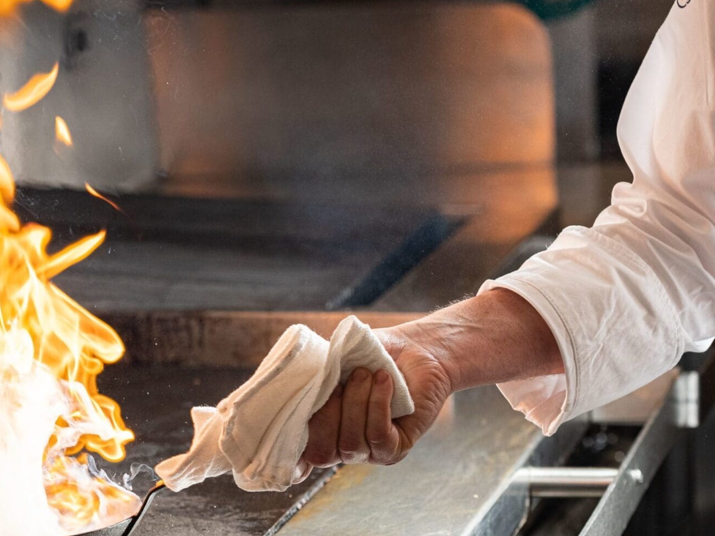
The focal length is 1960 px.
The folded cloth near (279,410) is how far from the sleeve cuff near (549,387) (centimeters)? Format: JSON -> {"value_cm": 36}
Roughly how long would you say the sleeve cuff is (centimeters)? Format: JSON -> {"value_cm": 15}
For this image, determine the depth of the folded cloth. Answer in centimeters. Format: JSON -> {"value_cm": 153}
